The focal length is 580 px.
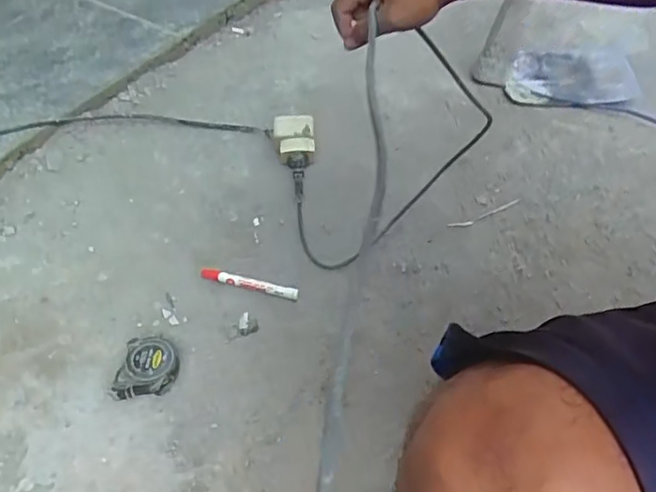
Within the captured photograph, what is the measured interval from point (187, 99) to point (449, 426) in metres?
0.894

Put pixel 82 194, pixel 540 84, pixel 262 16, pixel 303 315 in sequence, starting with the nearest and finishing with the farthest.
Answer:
pixel 303 315
pixel 82 194
pixel 540 84
pixel 262 16

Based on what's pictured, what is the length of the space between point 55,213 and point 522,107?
82.9cm

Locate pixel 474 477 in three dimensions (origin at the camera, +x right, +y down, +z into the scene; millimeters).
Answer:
(63, 101, 260)

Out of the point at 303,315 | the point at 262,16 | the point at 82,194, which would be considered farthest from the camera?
the point at 262,16

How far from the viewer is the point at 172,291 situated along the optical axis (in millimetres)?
847

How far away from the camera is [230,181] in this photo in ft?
3.092

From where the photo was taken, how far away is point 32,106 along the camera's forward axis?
1.067m

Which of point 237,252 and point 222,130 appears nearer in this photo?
point 237,252

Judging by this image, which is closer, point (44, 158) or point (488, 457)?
point (488, 457)

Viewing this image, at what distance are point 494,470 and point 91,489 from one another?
573 millimetres

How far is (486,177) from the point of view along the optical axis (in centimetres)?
94.9

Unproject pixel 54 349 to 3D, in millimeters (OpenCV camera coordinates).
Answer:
(-371, 141, 777)

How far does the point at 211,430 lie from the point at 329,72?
2.160ft

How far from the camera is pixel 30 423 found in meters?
0.723

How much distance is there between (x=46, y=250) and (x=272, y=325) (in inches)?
15.57

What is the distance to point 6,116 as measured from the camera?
1.049 meters

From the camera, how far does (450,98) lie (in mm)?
1063

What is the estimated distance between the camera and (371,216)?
902mm

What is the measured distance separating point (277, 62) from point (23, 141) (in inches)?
18.74

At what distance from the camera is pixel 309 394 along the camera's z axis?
29.46 inches

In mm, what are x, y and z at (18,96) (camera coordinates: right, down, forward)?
(-601, -291, 1093)
